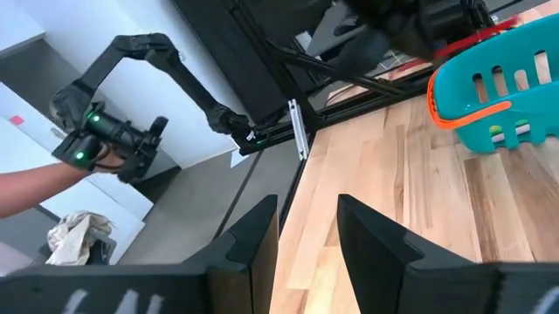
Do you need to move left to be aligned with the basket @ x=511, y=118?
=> No.
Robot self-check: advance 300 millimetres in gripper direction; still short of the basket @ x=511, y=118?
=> No.
